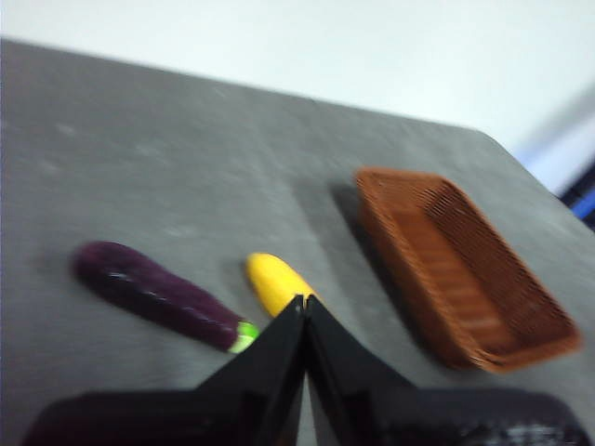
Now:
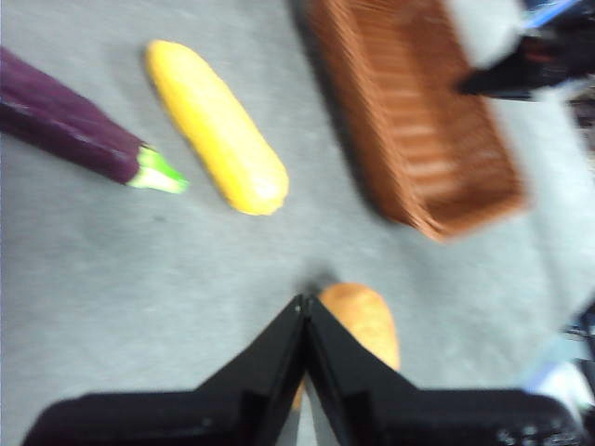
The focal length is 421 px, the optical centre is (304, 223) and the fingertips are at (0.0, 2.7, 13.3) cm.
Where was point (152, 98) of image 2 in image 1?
[249, 292]
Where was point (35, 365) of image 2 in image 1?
out of view
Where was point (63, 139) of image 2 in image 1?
[190, 320]
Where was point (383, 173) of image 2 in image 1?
[436, 321]
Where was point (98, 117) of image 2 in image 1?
[214, 303]
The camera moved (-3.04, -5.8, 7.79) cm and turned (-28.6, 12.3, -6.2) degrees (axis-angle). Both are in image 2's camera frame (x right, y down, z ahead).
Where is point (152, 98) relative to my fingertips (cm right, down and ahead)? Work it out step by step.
Same point in image 1: (249, 292)
Lens distortion: small
Without the rotation = (249, 292) rotated by (28.6, -12.3, 6.2) degrees = (150, 60)
Parallax in y = 60 - 98 = -38 px
Pixels from centre = 60 - 223 = -163 px
Depth = (focal length × move down - pixels from centre × move ahead) / parallax = (421 × (-5.8) - (-163) × 7.79) / (-38) = (-2441.8 - (-1269.77)) / (-38) = -1172.03 / (-38) = 30.8 cm
Right of the camera = (x - centre x) × depth / focal length = (152 - 304) × 30.8 / 421 = -11.1 cm
Down from the camera = (y - centre y) × depth / focal length = (98 - 223) × 30.8 / 421 = -9.1 cm
Offset = (right, down, depth) - fingertips = (-11.1, -9.1, 30.8) - (0.0, 2.7, 13.3) = (-11.1, -11.8, 17.5) cm
Between the fingers? no
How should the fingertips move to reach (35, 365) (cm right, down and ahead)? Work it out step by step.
Same point in image 1: out of view, so can't triangulate
Depth by eye ≈ 21.6 cm
Right of the camera = (x - centre x) × depth / focal length = (35 - 304) × 21.6 / 421 = -13.8 cm
Down from the camera = (y - centre y) × depth / focal length = (365 - 223) × 21.6 / 421 = 7.3 cm
Offset = (right, down, depth) - fingertips = (-13.8, 7.3, 21.6) - (0.0, 2.7, 13.3) = (-13.8, 4.6, 8.3) cm
Between the fingers? no
